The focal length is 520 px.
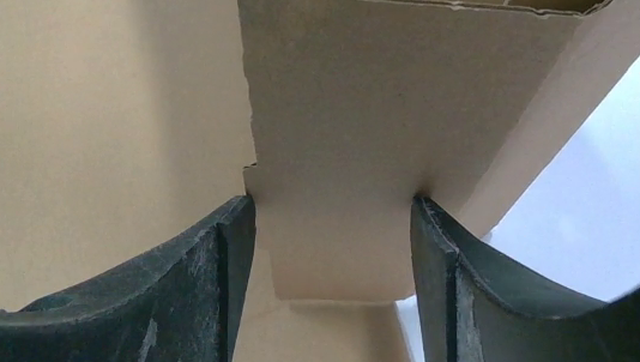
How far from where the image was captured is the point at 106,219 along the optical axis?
0.855 feet

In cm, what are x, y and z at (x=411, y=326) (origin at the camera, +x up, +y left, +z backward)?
(-6.6, -4.2, -23.9)

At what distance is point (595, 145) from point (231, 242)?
9.16 inches

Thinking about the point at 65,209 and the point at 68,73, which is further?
the point at 68,73

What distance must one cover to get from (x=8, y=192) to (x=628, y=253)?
1.018ft

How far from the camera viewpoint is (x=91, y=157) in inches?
10.82

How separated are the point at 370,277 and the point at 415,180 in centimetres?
8.0

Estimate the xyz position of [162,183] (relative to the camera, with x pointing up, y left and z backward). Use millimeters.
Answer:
(-1, 79, -269)

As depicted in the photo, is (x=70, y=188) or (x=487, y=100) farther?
(x=70, y=188)

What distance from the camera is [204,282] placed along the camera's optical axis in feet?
0.354

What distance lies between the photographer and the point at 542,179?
0.887 ft

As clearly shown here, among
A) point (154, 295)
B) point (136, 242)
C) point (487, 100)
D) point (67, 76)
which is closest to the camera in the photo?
point (154, 295)

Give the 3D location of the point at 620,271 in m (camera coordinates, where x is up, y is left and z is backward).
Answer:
(-0.044, -0.147, -0.249)

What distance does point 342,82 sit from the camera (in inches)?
4.00

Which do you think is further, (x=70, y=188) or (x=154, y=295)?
(x=70, y=188)

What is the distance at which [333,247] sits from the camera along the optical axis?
0.173 meters

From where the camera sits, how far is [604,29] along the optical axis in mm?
103

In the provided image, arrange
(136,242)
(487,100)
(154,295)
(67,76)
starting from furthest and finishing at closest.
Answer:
(67,76), (136,242), (487,100), (154,295)

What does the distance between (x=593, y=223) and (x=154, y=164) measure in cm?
22.8

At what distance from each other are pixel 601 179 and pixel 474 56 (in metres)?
0.213

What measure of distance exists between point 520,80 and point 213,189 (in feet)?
0.624

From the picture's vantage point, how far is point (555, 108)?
0.406ft

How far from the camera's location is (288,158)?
0.124 metres
